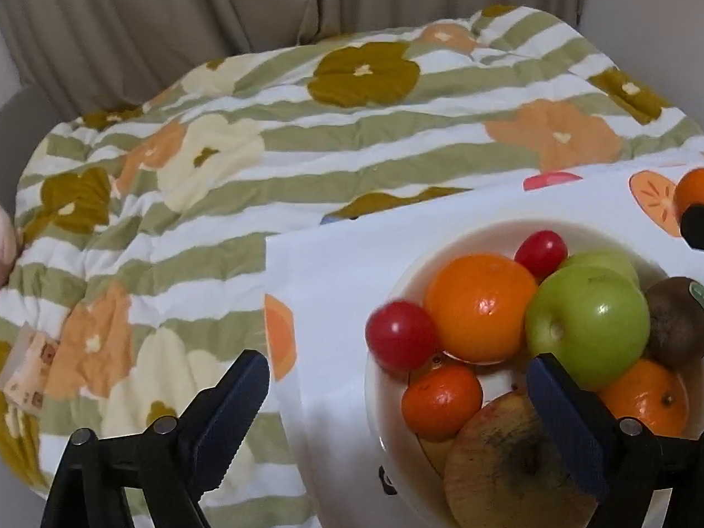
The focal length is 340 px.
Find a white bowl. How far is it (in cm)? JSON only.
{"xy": [460, 246], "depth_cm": 19.4}
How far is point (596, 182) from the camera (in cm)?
26.5
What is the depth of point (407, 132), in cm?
60.1
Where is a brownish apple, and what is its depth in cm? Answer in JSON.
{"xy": [513, 482], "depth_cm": 9.6}
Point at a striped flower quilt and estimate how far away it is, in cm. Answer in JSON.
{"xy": [346, 143], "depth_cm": 60.3}
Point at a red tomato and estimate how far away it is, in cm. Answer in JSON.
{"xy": [402, 335], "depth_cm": 14.2}
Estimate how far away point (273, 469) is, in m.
0.358
